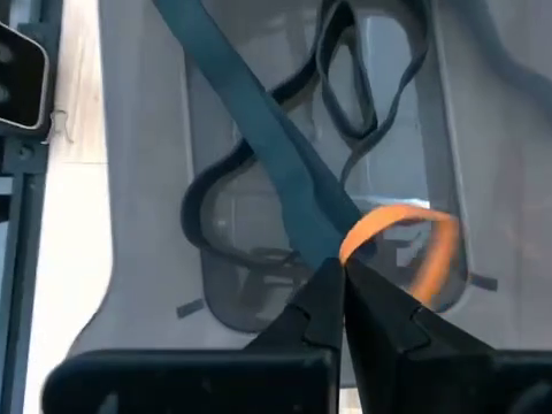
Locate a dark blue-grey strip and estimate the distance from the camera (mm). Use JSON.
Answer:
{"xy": [258, 115], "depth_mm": 149}

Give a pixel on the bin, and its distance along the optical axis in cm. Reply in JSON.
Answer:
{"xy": [131, 173], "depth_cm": 19.0}

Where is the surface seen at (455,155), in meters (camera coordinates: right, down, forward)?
(0.080, -0.023, 0.160)

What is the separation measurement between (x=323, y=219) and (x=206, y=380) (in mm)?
104

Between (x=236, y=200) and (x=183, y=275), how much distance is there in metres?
0.044

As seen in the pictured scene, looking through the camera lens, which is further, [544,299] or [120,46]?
[120,46]

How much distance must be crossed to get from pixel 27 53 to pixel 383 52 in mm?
166

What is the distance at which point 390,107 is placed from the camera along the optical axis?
16.6 cm

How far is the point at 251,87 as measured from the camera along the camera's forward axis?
148 mm

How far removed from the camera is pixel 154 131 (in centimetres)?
18.9

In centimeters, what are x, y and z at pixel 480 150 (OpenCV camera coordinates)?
(9.0, -2.5, 15.8)

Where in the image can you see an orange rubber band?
[423,246]

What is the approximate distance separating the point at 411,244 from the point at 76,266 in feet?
0.532

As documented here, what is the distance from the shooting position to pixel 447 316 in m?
0.156

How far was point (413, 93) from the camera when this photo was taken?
0.165 metres

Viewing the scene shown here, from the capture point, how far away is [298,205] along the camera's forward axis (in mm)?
144

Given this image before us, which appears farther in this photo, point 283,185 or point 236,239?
point 236,239

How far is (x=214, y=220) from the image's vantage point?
0.177 meters

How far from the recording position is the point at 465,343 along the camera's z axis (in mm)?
58

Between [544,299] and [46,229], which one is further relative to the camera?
[46,229]
